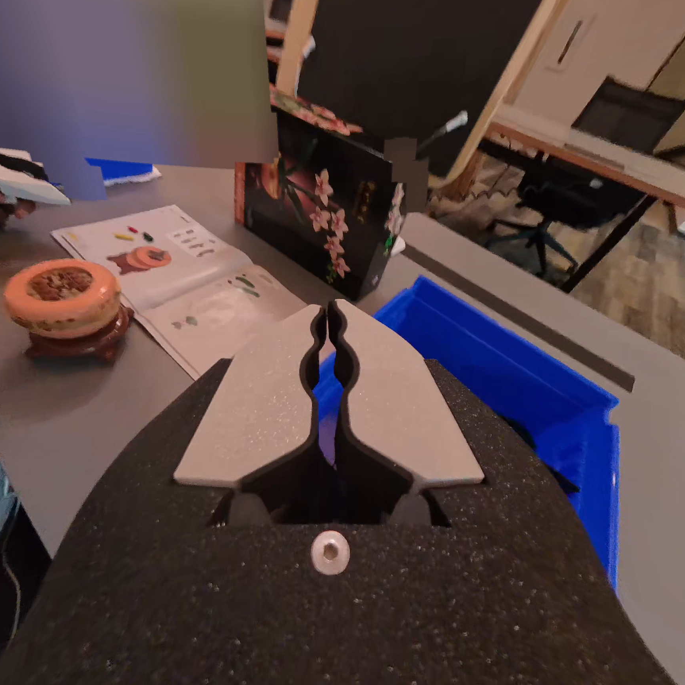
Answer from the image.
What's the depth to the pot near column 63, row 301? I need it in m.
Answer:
0.257 meters.
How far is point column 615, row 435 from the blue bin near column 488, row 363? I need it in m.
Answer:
0.114 meters.
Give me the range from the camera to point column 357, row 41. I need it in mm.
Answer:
408 millimeters.
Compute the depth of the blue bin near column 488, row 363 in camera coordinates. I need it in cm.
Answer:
34.3 centimeters.
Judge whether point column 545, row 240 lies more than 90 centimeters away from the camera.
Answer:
Yep.
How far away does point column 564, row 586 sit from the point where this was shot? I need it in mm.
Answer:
52 millimeters.
